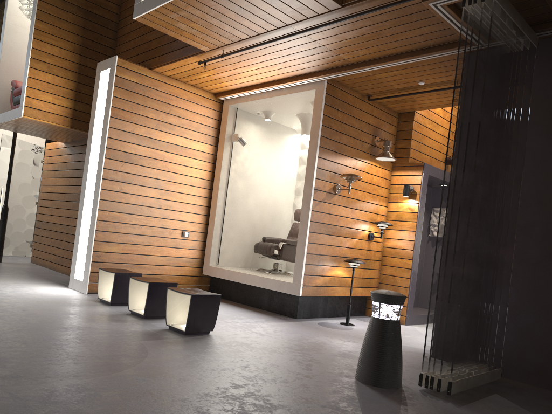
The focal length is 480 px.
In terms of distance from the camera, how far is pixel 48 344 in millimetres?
3561

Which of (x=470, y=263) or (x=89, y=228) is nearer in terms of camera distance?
(x=470, y=263)

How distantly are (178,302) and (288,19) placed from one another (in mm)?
2926

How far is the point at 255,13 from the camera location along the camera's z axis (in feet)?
14.7

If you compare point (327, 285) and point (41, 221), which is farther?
point (41, 221)

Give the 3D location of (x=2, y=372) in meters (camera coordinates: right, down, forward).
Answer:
(-1.62, 0.84, 2.84)

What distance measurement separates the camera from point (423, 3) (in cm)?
383

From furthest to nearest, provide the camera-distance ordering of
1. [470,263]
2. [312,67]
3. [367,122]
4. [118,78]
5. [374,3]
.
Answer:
[367,122] > [118,78] > [312,67] > [374,3] > [470,263]

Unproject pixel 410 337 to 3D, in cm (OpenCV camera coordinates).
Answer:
(163, 129, 579)

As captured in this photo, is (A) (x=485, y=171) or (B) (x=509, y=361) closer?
(A) (x=485, y=171)

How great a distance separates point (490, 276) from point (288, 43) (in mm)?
3110

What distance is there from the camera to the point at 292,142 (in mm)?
8259

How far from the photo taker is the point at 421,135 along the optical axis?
7.13 metres

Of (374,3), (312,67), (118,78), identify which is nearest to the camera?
(374,3)

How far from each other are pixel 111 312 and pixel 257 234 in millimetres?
3216

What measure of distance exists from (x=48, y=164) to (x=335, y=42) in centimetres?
632

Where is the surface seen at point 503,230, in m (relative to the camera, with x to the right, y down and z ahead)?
(1.85, 0.00, 3.89)

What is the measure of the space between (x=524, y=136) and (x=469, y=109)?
0.82m

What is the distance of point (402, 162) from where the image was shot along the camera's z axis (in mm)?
6997

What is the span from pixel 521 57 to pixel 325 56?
6.86 feet

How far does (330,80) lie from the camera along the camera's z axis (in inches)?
235

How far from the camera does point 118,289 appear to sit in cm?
546

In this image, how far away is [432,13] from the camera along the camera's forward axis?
4089 mm
